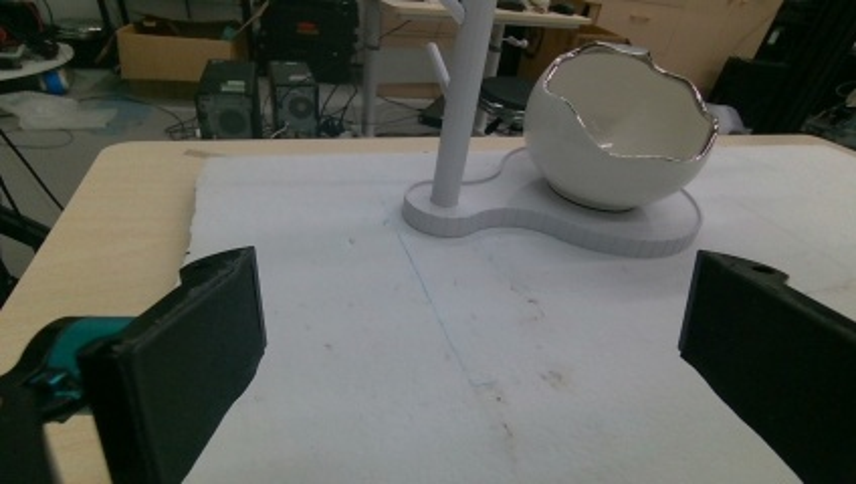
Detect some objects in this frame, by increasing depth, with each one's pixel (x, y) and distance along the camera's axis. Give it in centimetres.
white tree-shaped stand: [445, 206]; 31.4 cm
white ceramic bowl: [606, 128]; 37.3 cm
black stool: [503, 99]; 130.2 cm
black speaker: [227, 97]; 133.8 cm
black speaker: [293, 87]; 158.6 cm
cardboard box: [180, 51]; 213.7 cm
cardboard box: [546, 45]; 228.5 cm

